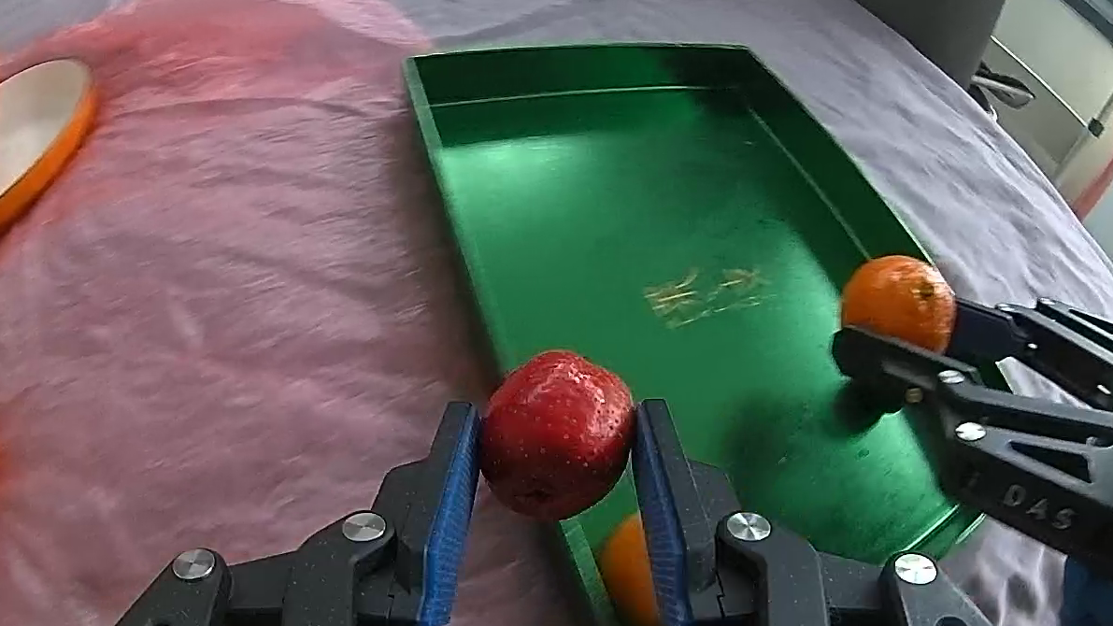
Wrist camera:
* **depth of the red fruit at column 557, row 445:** 106 millimetres
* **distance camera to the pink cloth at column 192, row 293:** 191 millimetres
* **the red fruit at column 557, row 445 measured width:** 31 millimetres
